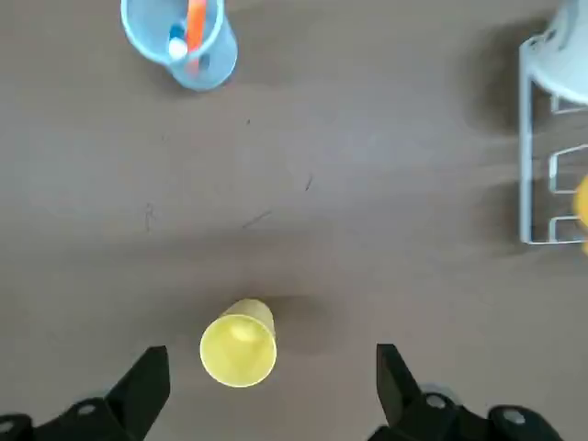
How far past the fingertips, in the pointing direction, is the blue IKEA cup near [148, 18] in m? 0.203
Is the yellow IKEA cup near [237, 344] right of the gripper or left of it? left
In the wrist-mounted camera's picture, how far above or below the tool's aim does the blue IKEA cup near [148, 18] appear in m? 0.224 up
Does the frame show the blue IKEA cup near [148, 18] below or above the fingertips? above
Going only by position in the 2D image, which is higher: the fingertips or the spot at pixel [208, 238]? the spot at pixel [208, 238]
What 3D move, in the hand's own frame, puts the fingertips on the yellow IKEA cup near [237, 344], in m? 0.059 left, 0.114 down, 0.240 forward
